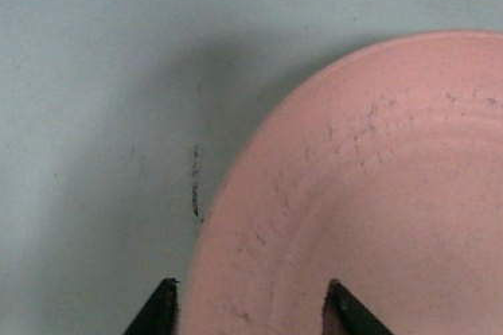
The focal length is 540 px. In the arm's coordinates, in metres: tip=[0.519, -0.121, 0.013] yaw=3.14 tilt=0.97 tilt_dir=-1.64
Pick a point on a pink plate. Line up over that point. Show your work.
Pink plate: pixel (439, 172)
Going straight down, the gripper lands at: (198, 330)
Offset right in the picture: about 0.094 m
Offset up in the picture: about 0.064 m
Picture right, in the arm's axes = (cos(yaw), sin(yaw)) = (cos(3.14), sin(3.14)) = (-1.000, 0.002)
Picture up, in the arm's axes = (-sin(yaw), cos(yaw)) = (-0.002, -1.000)
Move = offset right * picture right + offset up * picture up = 0.094 * (-1.000, 0.002) + 0.064 * (-0.002, -1.000) = (-0.094, -0.064) m
New position = tip + move = (0.519, -0.121) + (-0.094, -0.064) = (0.425, -0.185) m
Distance to move = sqrt((-0.094)^2 + (-0.064)^2) = 0.114 m
Lined up before the move (within 0.02 m)? 0.114 >= 0.02, so no
